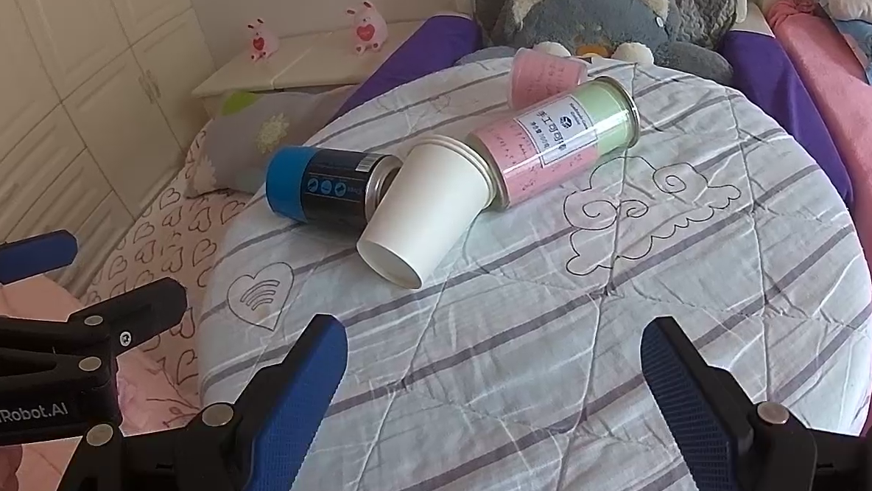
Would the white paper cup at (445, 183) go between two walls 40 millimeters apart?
no
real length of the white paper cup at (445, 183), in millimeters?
around 109 millimeters
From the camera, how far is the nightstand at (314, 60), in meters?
around 1.378 meters
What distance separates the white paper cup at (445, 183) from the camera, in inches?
around 12.3 inches
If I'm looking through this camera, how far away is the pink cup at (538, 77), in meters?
around 0.424 meters
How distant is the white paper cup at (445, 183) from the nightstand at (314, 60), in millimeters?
around 1289 millimeters
